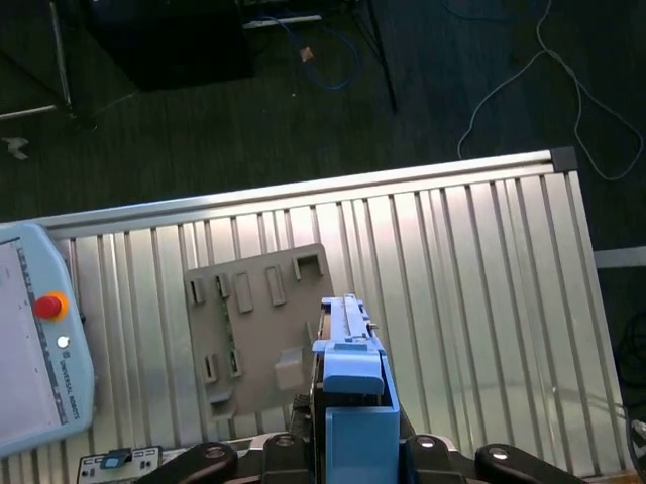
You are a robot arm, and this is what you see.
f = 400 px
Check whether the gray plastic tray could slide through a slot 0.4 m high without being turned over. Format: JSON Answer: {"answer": true}
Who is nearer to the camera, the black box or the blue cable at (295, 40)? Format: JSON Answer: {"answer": "black box"}
